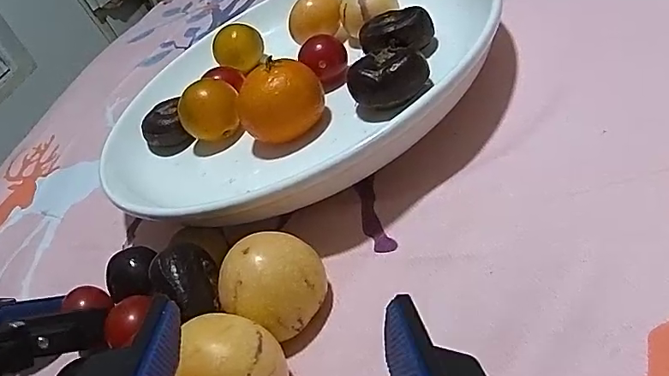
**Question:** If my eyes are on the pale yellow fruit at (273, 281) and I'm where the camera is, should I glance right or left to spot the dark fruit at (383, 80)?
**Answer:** Right.

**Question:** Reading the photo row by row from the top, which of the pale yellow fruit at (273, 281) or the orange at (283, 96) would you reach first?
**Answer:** The orange.

